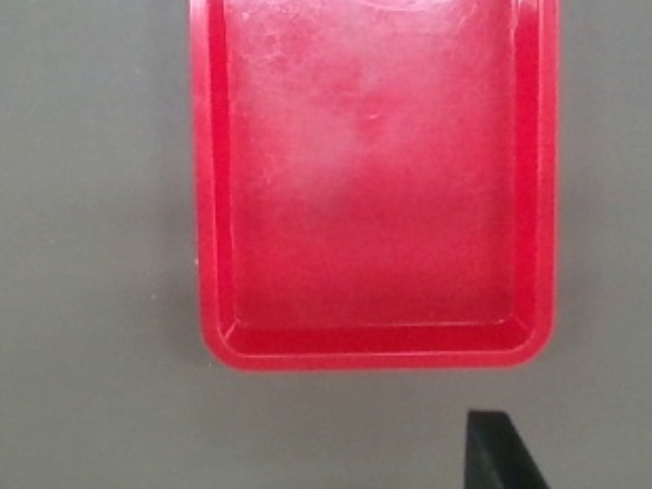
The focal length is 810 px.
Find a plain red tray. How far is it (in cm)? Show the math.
Position in the image: (375, 57)
Endpoints: (195, 143), (554, 143)
Span in pixels = 554 − 195 = 359 px
Physical span ≈ 26.3 cm
Depth = focal length × physical span / span in pixels = 810 × 26.3 / 359 = 59.3 cm
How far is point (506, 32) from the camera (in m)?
0.61
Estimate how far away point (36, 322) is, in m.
0.64
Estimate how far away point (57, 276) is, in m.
0.64
